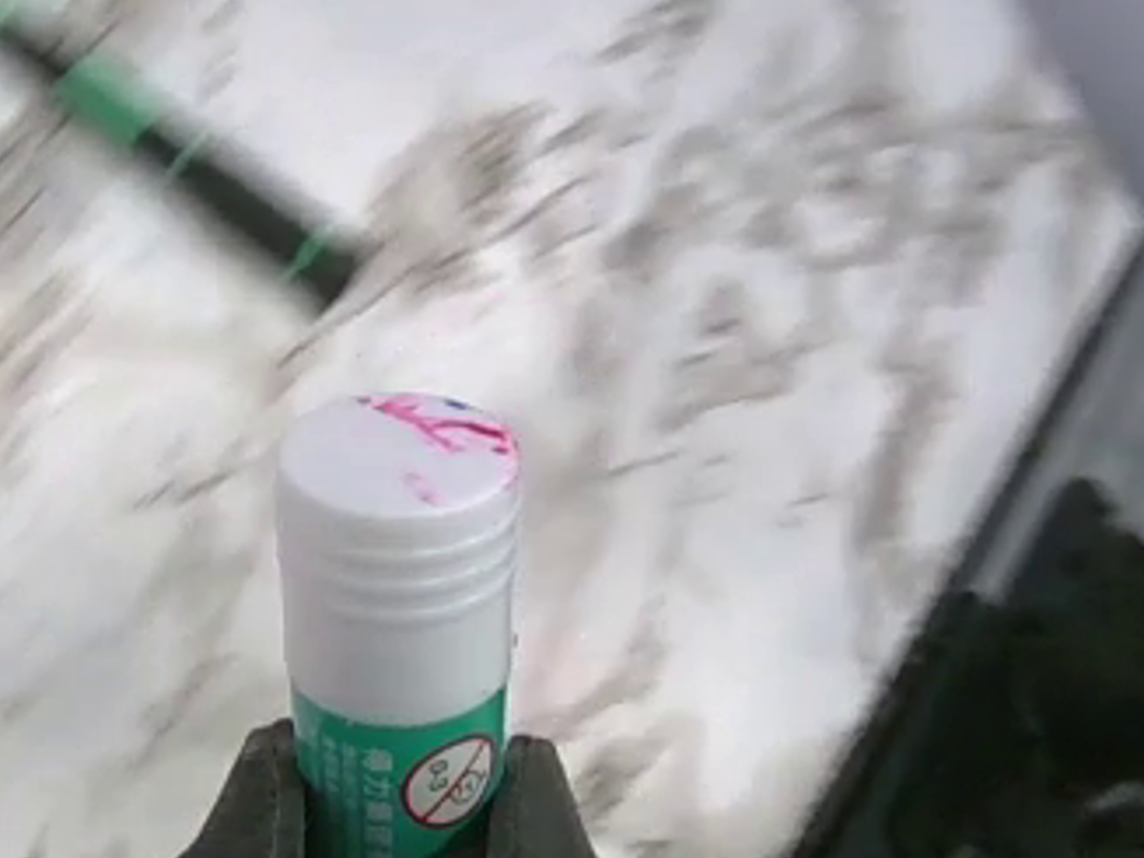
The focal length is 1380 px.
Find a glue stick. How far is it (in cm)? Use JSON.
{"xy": [393, 492], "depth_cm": 10.4}
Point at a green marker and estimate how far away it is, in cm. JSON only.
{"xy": [92, 89], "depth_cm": 30.4}
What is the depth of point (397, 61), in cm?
37.4
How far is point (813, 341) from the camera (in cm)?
45.9
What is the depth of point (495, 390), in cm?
37.0
